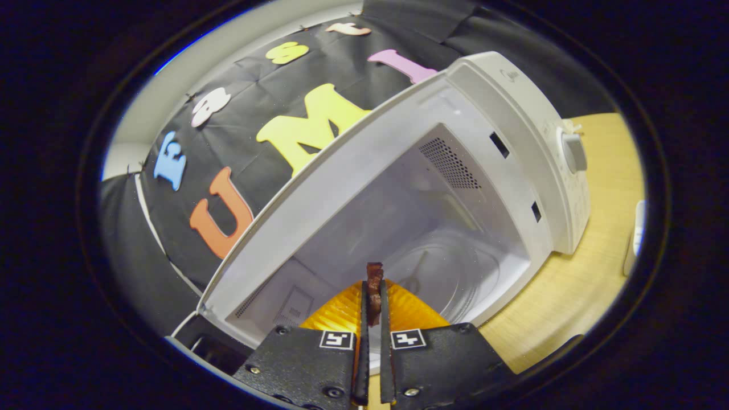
the food at (375, 285) distance from lens	5 inches
pixel (451, 101) z distance from camera	4 inches
depth to pixel (330, 180)	4 inches
true distance the food at (375, 285) to pixel (361, 143)	4 inches
camera-to-pixel (385, 159) distance	4 inches
closer: pixel (393, 246) or pixel (270, 304)	pixel (270, 304)
less depth (pixel (382, 285) vs pixel (361, 143))	pixel (361, 143)
